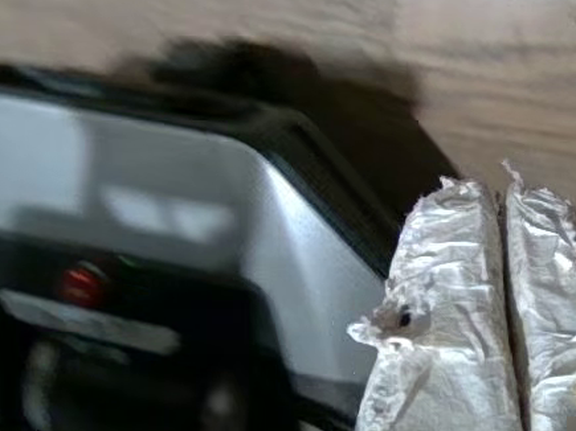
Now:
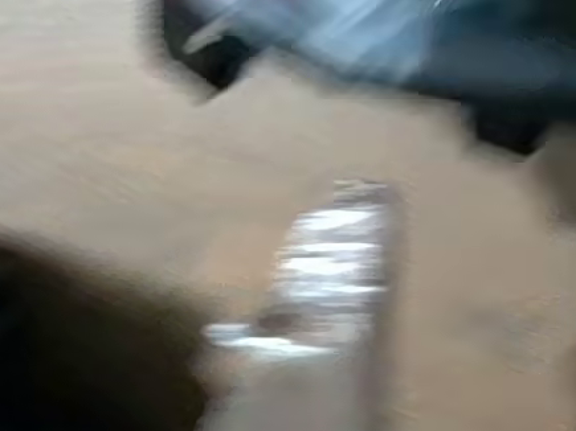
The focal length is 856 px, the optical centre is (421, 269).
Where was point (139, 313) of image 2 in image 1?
[361, 88]
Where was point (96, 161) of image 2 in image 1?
out of view
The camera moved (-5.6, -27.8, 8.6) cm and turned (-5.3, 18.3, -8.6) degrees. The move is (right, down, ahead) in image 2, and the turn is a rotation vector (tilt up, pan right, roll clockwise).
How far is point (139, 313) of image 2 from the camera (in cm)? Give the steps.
In image 1: (361, 88)
Lens distortion: small
Without the rotation = (361, 88) rotated by (5.3, -18.3, 8.6) degrees = (103, -43)
Shift in y = -43 - 313 = -356 px
Pixels from centre = -43 - 269 = -312 px
Depth = (focal length * move down - pixels from centre * move ahead) / shift = (856 * (-27.8) - (-312) * 8.6) / (-356) = (-23796.8 - (-2683.2)) / (-356) = -21113.6 / (-356) = 59.3 cm
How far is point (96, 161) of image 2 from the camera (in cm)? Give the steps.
In image 1: out of view, so can't triangulate
Depth by eye: about 53.7 cm
